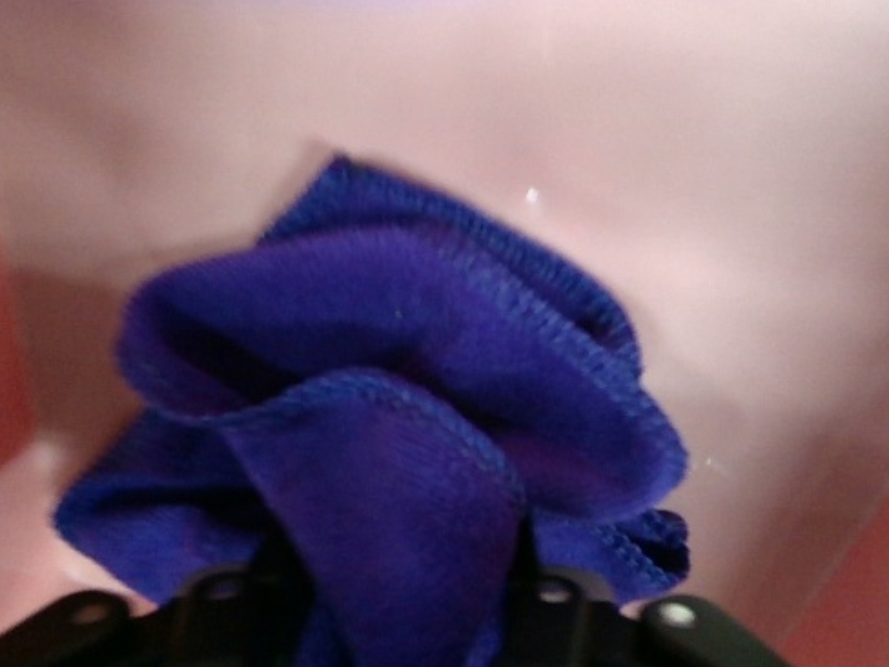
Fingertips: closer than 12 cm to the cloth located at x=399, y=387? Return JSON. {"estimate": true}
